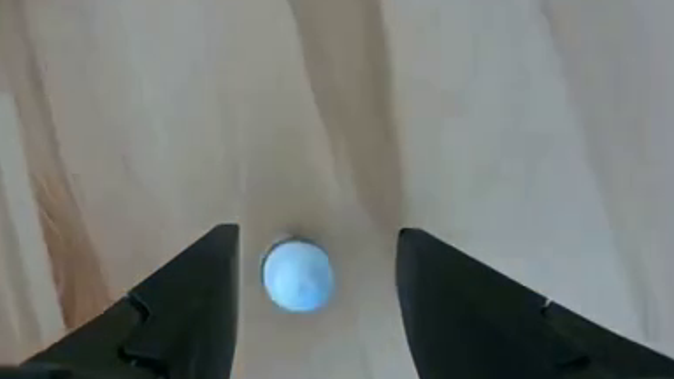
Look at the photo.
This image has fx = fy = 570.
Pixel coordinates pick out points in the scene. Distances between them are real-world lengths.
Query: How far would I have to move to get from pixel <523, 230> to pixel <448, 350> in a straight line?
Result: distance from pixel <523, 230> to pixel <448, 350> is roughly 12.2 cm
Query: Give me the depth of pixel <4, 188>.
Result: Seen from the camera, pixel <4, 188> lies at a depth of 17.4 cm.
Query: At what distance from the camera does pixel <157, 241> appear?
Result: Relative to the camera, pixel <157, 241> sits at a depth of 18.1 cm.
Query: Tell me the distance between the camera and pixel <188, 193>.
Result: In this image, the depth of pixel <188, 193> is roughly 18.3 cm.
